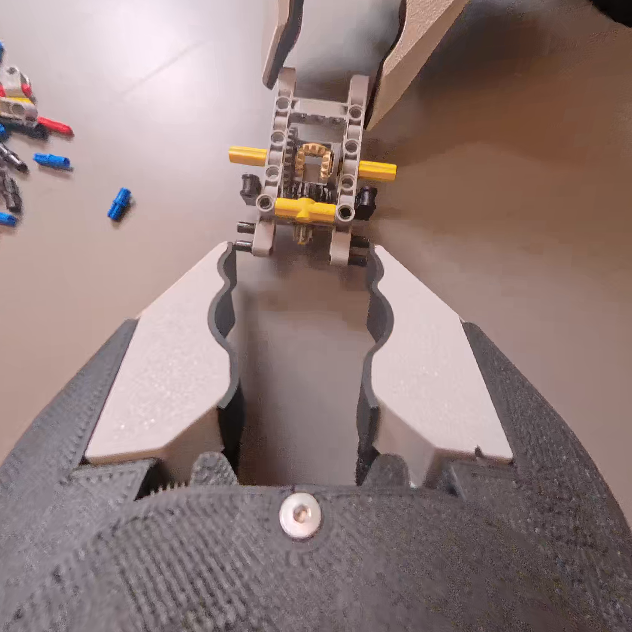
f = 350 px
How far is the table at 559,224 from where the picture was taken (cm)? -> 18.4 cm
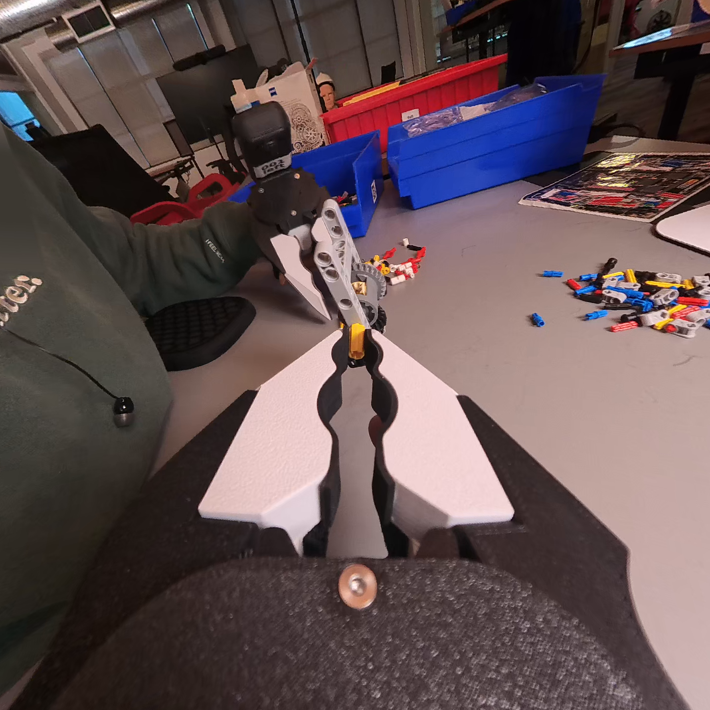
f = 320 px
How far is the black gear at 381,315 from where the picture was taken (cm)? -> 17.2 cm
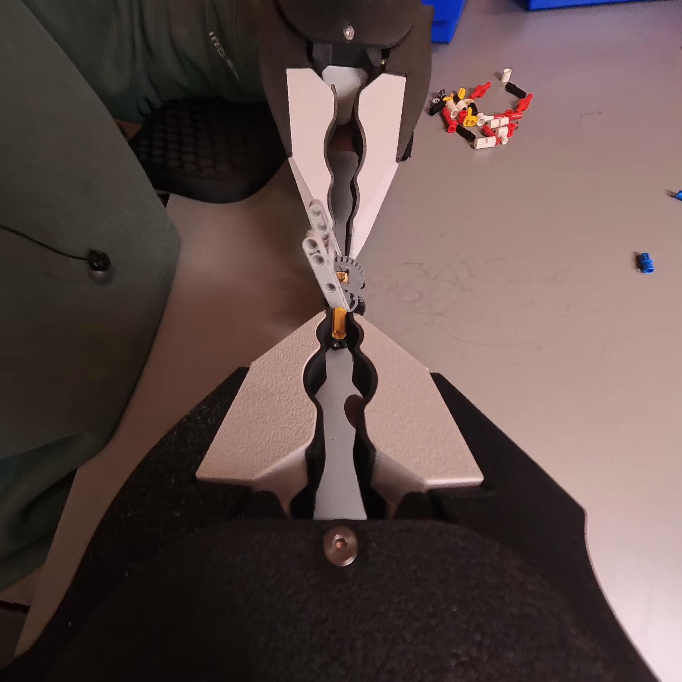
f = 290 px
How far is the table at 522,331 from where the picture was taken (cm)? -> 19.5 cm
